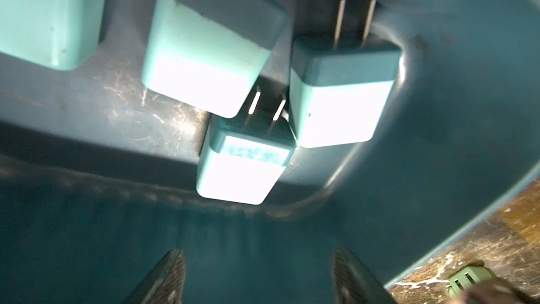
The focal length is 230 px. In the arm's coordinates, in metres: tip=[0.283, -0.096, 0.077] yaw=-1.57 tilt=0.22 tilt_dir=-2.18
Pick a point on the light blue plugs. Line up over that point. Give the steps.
Light blue plugs: at (340, 97)
Going straight down, the gripper lands at: (245, 194)
Gap right in the picture ≈ 0.041 m
Gap up in the picture ≈ 0.052 m
Picture right, in the arm's axes = (cos(yaw), sin(yaw)) = (cos(-1.57), sin(-1.57)) = (0.001, -1.000)
Picture up, in the arm's axes = (-sin(yaw), cos(yaw)) = (1.000, 0.001)
Move = gap right × picture right + gap up × picture up = 0.041 × (0.001, -1.000) + 0.052 × (1.000, 0.001) = (0.052, -0.041) m
Target = tip + move = (0.283, -0.096) + (0.052, -0.041) = (0.335, -0.137) m
Distance to move = √(0.052² + (-0.041)²) = 0.066 m
Lined up to begin with (within 0.02 m)? 0.066 ≥ 0.02, so no
